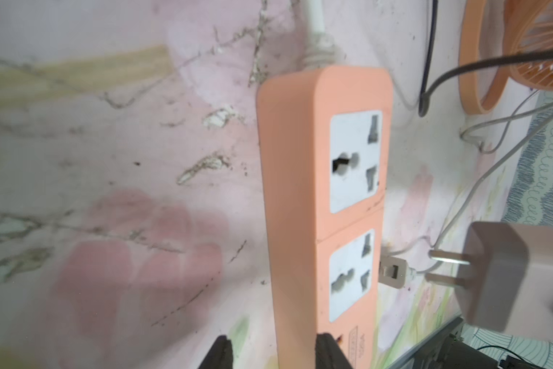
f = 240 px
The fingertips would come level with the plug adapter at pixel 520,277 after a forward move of 10mm.
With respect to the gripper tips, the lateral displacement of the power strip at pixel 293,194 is 7mm right.
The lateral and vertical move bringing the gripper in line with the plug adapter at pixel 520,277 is 94mm right and 24mm up.
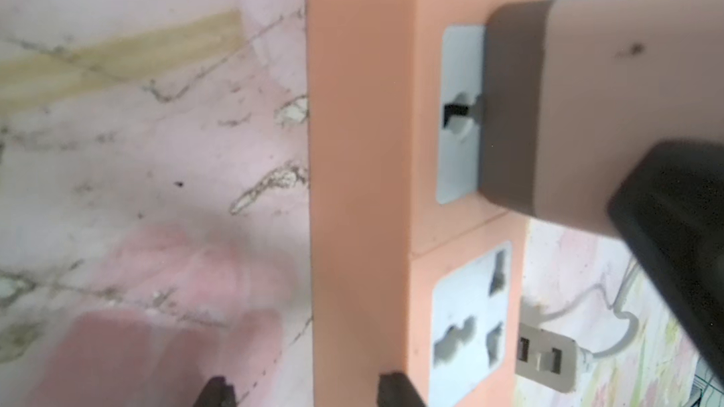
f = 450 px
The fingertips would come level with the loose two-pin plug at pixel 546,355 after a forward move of 62mm.
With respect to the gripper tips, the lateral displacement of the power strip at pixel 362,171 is 12mm right.
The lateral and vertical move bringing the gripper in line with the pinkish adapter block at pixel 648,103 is 55mm right and 61mm up.
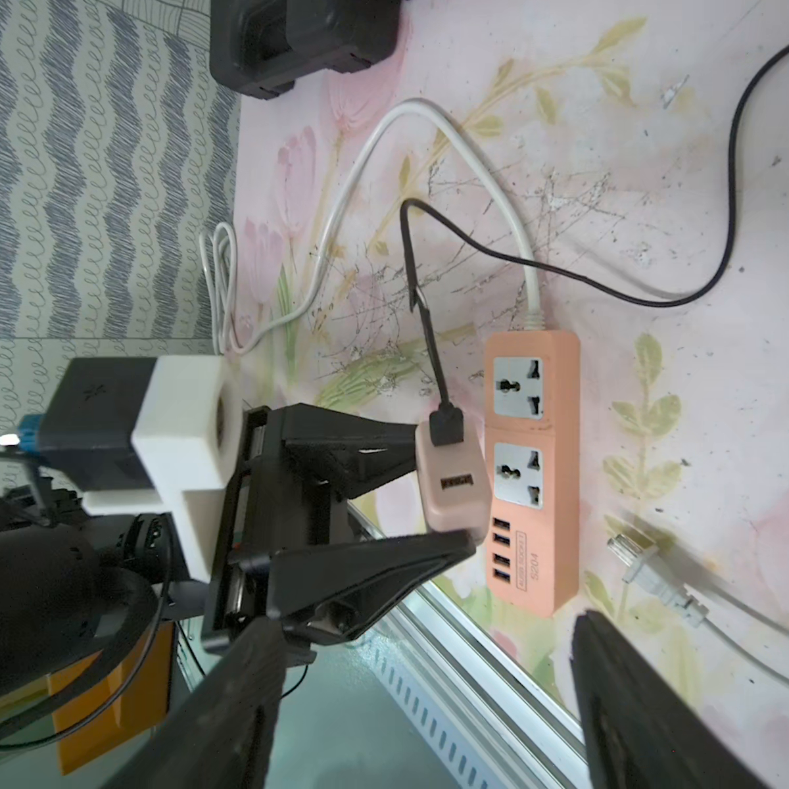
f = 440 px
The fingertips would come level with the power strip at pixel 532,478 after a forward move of 149mm.
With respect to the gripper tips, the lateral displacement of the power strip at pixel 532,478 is 63mm right.
